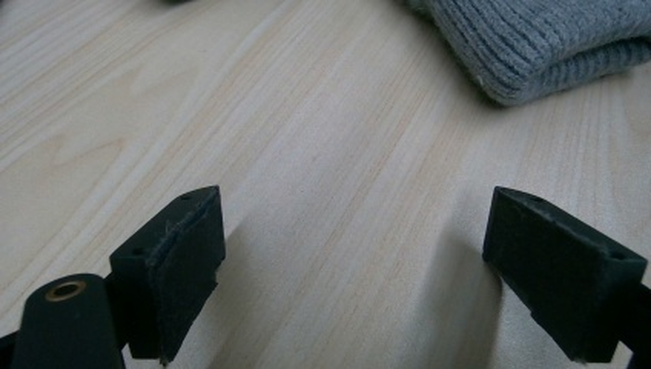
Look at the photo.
Input: Please report the distance between the lens and the point at column 499, row 62. Give it in m. Digits only.
Output: 0.117
Input: Checking: how far is the point at column 321, row 157 from my camera right now? Give it in m. Digits only.
Output: 0.121
Input: I want the one farther from the camera, the point at column 289, row 165 or the point at column 344, row 19.
Output: point at column 344, row 19
Input: Tell me how far into the scene the point at column 88, row 163 sits, measured from the camera. Give it in m. Digits only.
Output: 0.119
Input: how far away is the point at column 321, row 157 from the point at column 289, row 165
Give it in m. Digits only.
Output: 0.012
Input: Give me the range from the camera to the point at column 446, row 351. Give it in m. Digits only.
Output: 0.092
Input: Please report the distance between the lens and the point at column 492, row 73. Give it in m. Digits only.
Output: 0.119
